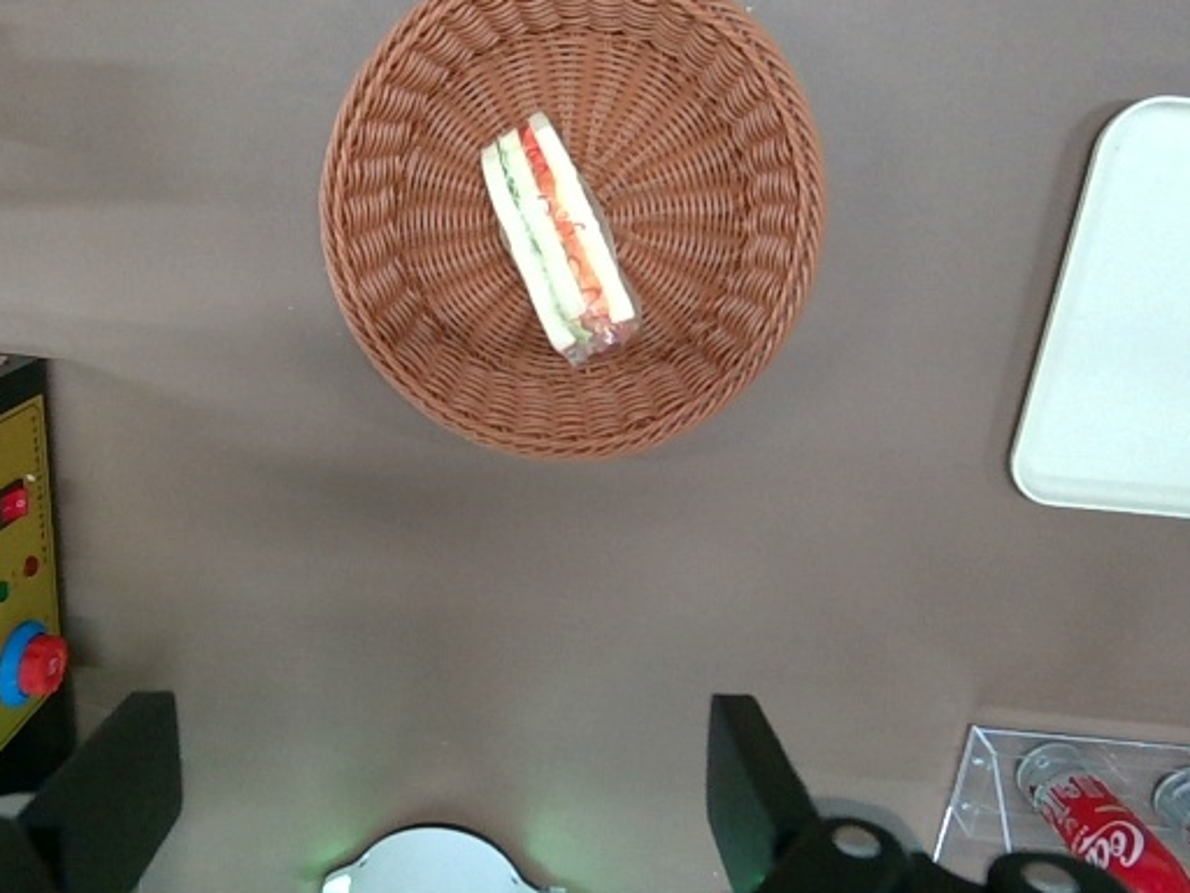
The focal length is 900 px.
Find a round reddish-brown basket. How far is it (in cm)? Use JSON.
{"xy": [417, 312], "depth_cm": 58.7}
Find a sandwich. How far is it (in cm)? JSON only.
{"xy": [558, 238], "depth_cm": 49.2}
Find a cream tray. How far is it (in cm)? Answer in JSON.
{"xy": [1163, 312], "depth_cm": 58.0}
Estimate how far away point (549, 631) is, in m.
0.67
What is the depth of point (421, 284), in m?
0.59
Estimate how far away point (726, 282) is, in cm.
57.4
